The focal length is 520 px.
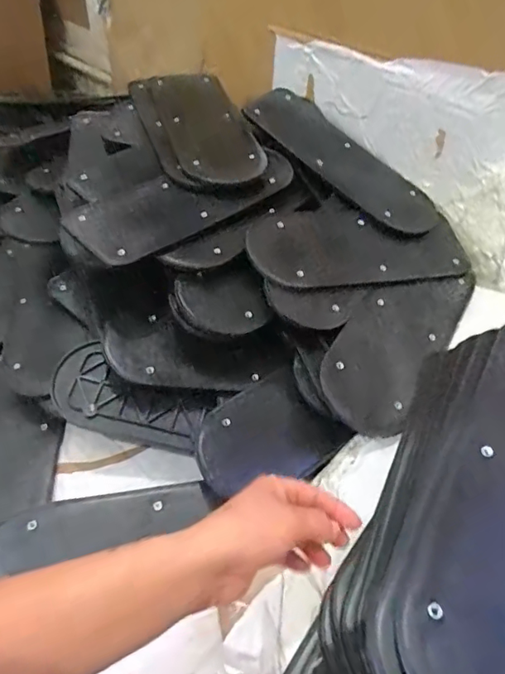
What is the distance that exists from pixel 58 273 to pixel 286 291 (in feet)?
1.370

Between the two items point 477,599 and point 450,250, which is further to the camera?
point 450,250

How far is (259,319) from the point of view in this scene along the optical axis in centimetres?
79.0

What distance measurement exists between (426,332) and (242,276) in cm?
31.0

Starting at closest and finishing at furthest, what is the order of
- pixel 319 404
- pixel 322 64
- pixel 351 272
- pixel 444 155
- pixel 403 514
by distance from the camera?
pixel 403 514 < pixel 319 404 < pixel 351 272 < pixel 444 155 < pixel 322 64

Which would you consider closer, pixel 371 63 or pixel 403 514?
pixel 403 514

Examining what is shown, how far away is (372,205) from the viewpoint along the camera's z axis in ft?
3.139

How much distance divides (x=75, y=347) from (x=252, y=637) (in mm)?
481

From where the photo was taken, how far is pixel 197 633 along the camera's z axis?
0.625 meters

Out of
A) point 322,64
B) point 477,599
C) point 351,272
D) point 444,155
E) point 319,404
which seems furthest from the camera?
point 322,64

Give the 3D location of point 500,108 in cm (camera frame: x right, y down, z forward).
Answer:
(40.0, -36.8, 84.4)

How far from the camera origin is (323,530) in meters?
0.377

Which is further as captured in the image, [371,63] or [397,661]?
[371,63]

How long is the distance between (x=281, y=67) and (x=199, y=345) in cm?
68.1

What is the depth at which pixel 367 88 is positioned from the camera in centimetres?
100.0

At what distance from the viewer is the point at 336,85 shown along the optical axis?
3.401 ft

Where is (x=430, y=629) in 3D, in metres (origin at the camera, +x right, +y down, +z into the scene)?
(0.127, 0.210, 0.376)

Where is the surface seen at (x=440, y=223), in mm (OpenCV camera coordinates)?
(346, -209, 963)

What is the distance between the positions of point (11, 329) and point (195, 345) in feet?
1.177

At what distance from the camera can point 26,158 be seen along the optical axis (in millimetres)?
1171

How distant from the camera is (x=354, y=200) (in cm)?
96.0

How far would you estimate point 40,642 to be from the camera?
0.307 meters

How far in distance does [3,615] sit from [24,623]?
1.3 centimetres
